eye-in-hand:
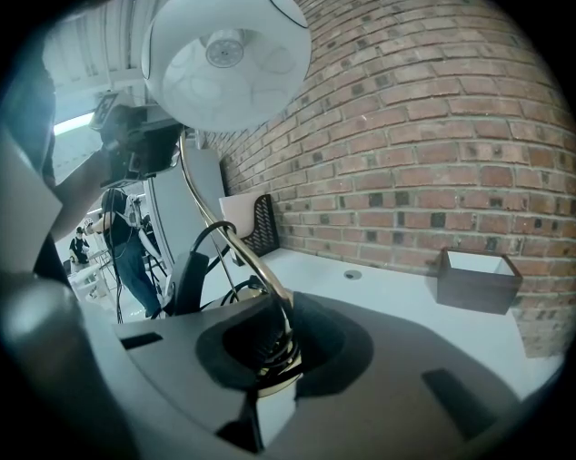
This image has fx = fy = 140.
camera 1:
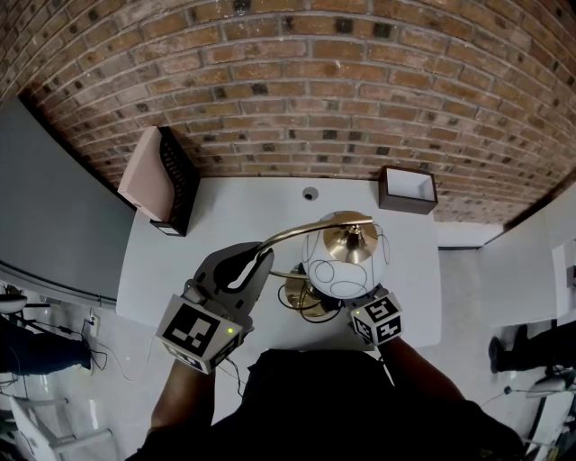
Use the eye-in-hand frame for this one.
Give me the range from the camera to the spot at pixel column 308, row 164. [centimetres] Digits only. 49.6
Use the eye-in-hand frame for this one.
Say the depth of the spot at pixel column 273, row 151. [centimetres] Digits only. 59.8
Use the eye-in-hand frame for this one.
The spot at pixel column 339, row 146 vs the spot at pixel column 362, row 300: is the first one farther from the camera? yep
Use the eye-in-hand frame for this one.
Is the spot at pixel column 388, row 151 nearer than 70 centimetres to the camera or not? yep
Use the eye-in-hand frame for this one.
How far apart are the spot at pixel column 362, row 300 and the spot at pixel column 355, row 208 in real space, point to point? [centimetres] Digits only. 27.8
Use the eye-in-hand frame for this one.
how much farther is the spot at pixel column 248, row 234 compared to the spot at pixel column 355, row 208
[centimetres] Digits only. 22.3
